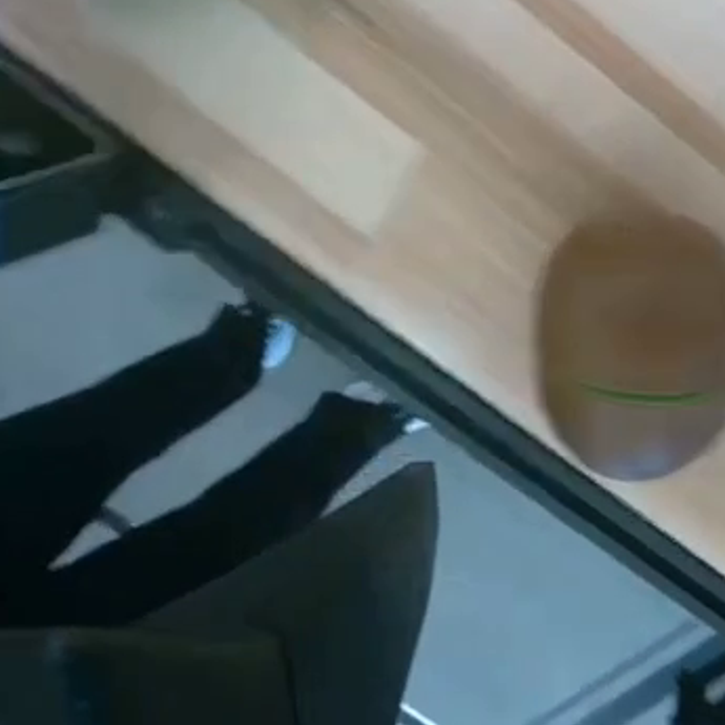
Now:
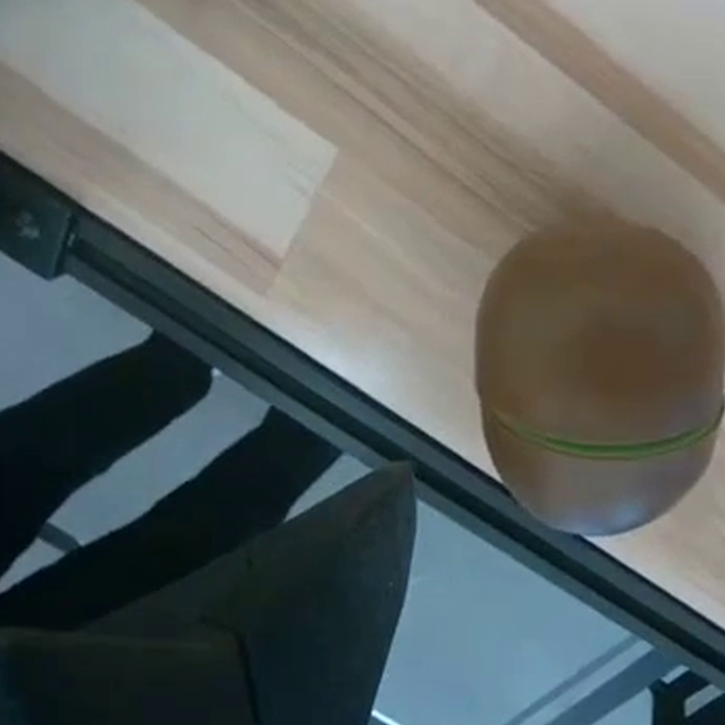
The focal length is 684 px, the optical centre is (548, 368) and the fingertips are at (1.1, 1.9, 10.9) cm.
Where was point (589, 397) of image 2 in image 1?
[628, 354]
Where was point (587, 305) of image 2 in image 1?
[631, 287]
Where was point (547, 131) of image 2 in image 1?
[601, 134]
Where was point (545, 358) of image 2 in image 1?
[593, 320]
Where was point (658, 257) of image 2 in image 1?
[693, 248]
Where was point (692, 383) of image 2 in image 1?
[715, 350]
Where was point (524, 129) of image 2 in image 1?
[581, 132]
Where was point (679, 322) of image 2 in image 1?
[707, 302]
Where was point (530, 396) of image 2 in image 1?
[579, 352]
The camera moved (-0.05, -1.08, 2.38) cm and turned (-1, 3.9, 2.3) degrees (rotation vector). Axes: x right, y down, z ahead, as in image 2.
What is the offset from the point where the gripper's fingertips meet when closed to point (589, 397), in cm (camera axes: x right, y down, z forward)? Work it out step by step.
In image 1: (628, 354)
Lens distortion: small
Without the rotation = (628, 354) rotated by (1, -3.9, -2.3) degrees = (580, 340)
Parallax in y = 340 - 397 = -57 px
Pixels from centre = 340 - 368 = -28 px
Depth = (focal length * move down - pixels from centre * move ahead) / parallax = (684 * (-1.08) - (-28) * 2.38) / (-57) = (-738.72 - (-66.64)) / (-57) = -672.08 / (-57) = 11.8 cm
Right of the camera = (x - centre x) * depth / focal length = (589 - 548) * 11.8 / 684 = 0.7 cm
Down from the camera = (y - centre y) * depth / focal length = (397 - 368) * 11.8 / 684 = 0.5 cm
Offset = (right, down, depth) - fingertips = (0.7, 0.5, 11.8) - (1.1, 1.9, 10.9) = (-0.4, -1.4, 0.9) cm
Would closing now pinch that exact spot? maybe
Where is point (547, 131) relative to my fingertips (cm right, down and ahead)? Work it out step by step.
In image 1: (601, 134)
Lens distortion: small
Without the rotation = (601, 134) rotated by (1, -3.9, -2.3) degrees = (545, 120)
Parallax in y = 120 - 131 = -11 px
Pixels from centre = 120 - 368 = -248 px
Depth = (focal length * move down - pixels from centre * move ahead) / parallax = (684 * (-1.08) - (-248) * 2.38) / (-11) = (-738.72 - (-590.24)) / (-11) = -148.48 / (-11) = 13.5 cm
Right of the camera = (x - centre x) * depth / focal length = (547 - 548) * 13.5 / 684 = 0.0 cm
Down from the camera = (y - centre y) * depth / focal length = (131 - 368) * 13.5 / 684 = -4.7 cm
Offset = (right, down, depth) - fingertips = (0.0, -4.7, 13.5) - (1.1, 1.9, 10.9) = (-1.1, -6.6, 2.6) cm
Would closing now pinch that exact spot? no
